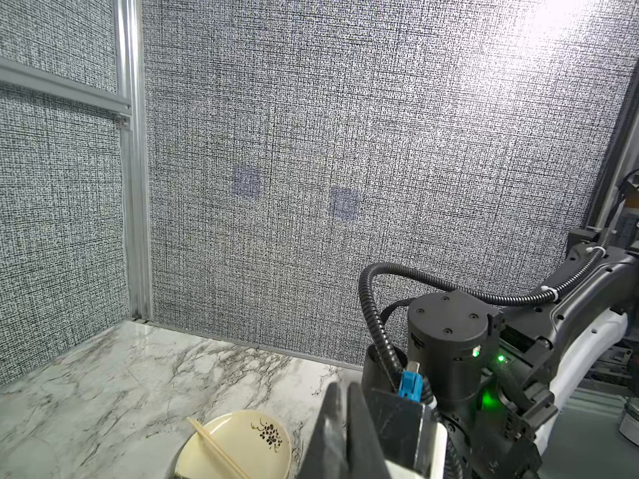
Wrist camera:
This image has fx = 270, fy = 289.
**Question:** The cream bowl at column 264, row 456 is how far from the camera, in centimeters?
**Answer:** Around 37.8 centimeters

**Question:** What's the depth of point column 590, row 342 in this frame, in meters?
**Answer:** Around 0.267 meters

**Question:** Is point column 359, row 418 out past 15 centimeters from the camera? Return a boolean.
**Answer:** False

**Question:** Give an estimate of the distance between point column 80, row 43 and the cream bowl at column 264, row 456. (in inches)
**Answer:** Around 29.0 inches

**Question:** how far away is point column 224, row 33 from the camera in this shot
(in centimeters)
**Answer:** Around 57.0 centimeters

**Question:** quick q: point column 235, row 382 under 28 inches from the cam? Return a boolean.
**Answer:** True

